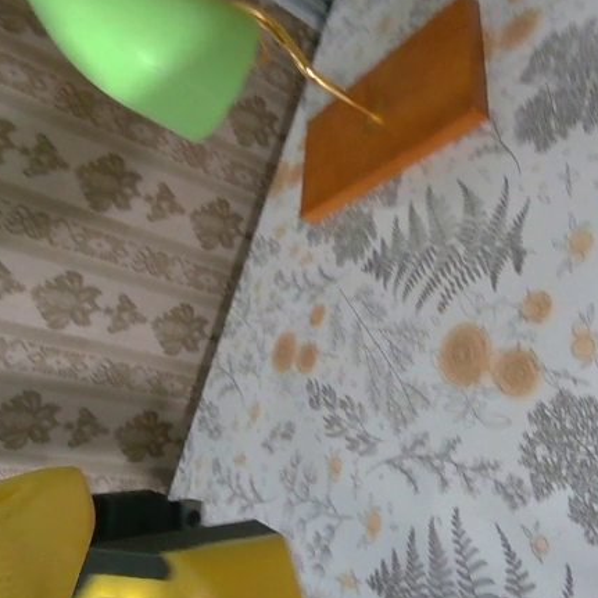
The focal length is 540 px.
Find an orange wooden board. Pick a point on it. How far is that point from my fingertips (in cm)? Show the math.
Where the fingertips would meet: pixel (356, 490), depth ≈ 9.3 cm
Orange wooden board: pixel (426, 90), depth ≈ 43.1 cm
Forward = object depth − fingertip depth = 43.1 − 9.3 = 33.8 cm
Right of the fingertips ≈ 6.0 cm
Down from the fingertips ≈ -18.9 cm
Total distance = √(forward² + right² + down²) = √(33.8² + 6.0² + (-18.9)²) = 39.2 cm
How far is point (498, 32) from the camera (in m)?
0.409
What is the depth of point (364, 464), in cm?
38.8
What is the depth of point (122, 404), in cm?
66.1
